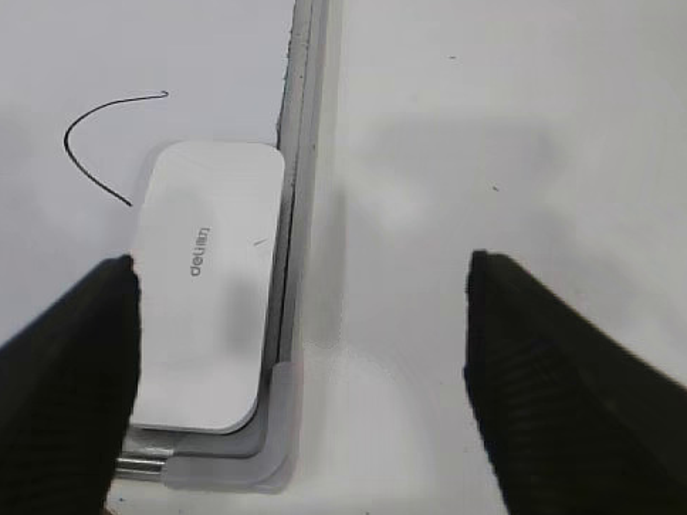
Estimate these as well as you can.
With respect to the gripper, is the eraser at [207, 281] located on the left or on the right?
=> Left
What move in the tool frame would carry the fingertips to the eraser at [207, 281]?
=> Left 3.6 cm / down 9.6 cm / forward 14.5 cm
